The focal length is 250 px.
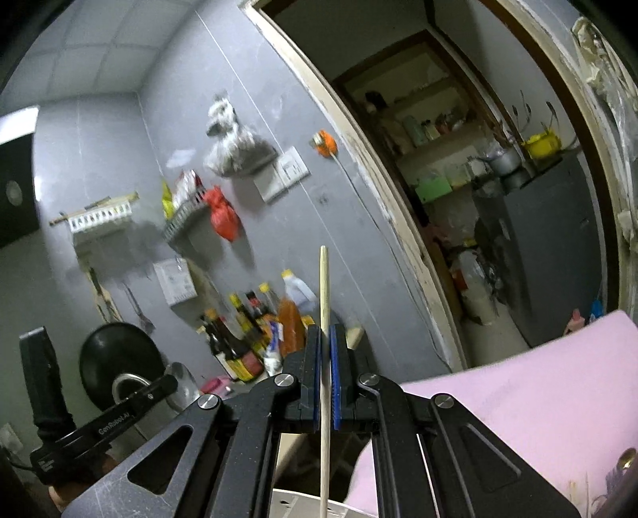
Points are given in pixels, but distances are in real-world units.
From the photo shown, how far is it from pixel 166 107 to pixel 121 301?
0.836 meters

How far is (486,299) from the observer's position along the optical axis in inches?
51.87

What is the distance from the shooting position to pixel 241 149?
577 mm

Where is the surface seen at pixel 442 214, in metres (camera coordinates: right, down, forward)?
(0.896, -0.397, 1.613)

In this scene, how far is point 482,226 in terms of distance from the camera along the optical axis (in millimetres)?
1211

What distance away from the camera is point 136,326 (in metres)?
0.595

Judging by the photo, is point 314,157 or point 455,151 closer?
point 314,157

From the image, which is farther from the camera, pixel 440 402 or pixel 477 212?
pixel 477 212

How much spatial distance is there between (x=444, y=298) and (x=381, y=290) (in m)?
0.193

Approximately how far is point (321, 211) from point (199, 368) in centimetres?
69.7

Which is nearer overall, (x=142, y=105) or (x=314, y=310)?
(x=314, y=310)

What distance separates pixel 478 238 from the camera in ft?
4.318

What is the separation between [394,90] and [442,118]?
0.427 metres

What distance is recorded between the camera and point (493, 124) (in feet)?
3.813

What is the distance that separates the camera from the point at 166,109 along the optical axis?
2.474ft

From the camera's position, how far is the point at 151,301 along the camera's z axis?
2.346 ft

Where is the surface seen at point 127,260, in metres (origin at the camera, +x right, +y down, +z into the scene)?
(-0.694, -0.028, 0.678)

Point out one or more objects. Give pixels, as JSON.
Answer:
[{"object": "white utensil holder", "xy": [302, 506]}, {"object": "pink-covered table", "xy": [518, 398]}, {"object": "pale wooden chopstick", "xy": [324, 295]}]
